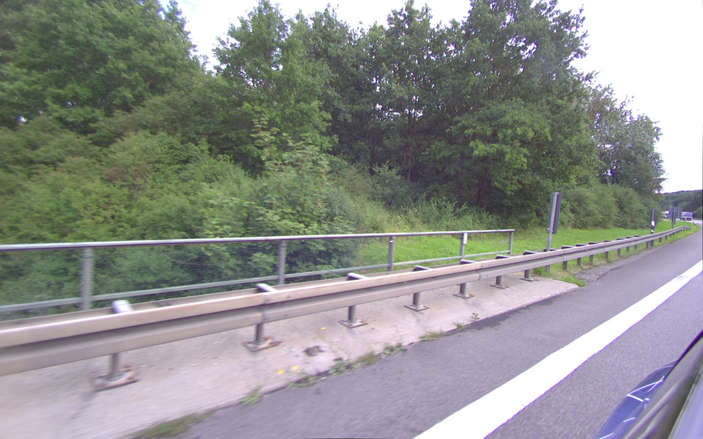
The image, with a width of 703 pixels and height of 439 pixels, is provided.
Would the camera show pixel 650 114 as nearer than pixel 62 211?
No

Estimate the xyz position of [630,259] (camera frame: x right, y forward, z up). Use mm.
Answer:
(10107, 13338, -1408)

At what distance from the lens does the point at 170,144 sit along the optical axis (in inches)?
569

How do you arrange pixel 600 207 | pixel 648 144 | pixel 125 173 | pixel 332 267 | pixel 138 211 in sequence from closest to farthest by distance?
pixel 332 267, pixel 138 211, pixel 125 173, pixel 600 207, pixel 648 144

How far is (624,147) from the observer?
5763 cm

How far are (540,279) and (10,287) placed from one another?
12876mm

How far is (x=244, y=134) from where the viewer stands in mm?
14593

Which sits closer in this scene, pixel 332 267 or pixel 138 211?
pixel 332 267

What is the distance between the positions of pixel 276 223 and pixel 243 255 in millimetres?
1572

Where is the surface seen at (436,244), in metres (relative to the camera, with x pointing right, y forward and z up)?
(2.87, 12.41, -0.82)

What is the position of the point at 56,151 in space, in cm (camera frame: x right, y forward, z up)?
(-1150, 1400, 255)

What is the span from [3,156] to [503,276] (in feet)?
63.4

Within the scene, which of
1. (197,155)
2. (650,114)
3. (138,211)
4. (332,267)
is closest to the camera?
(332,267)

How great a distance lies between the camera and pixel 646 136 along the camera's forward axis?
173ft

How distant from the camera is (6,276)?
1115 cm

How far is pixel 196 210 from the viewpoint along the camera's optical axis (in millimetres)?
9188

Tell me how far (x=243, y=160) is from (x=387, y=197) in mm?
7965

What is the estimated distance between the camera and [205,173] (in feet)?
43.3

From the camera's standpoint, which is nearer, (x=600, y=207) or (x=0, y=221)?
(x=0, y=221)

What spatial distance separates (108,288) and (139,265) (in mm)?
1637

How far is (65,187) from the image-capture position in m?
10.2

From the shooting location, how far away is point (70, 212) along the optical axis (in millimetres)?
11031

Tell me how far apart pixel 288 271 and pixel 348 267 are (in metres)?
1.40
